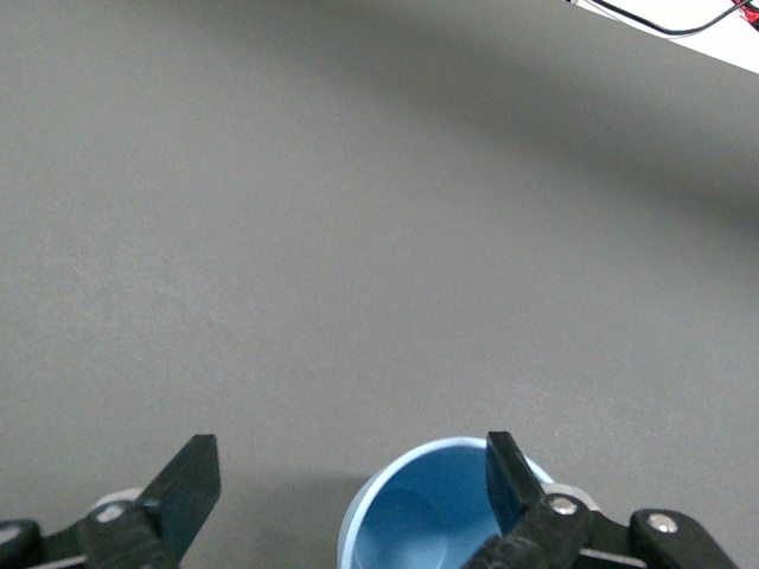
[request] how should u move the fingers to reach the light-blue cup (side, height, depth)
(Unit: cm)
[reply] The light-blue cup is 3.0 cm right, 5.9 cm down and 6.4 cm forward.
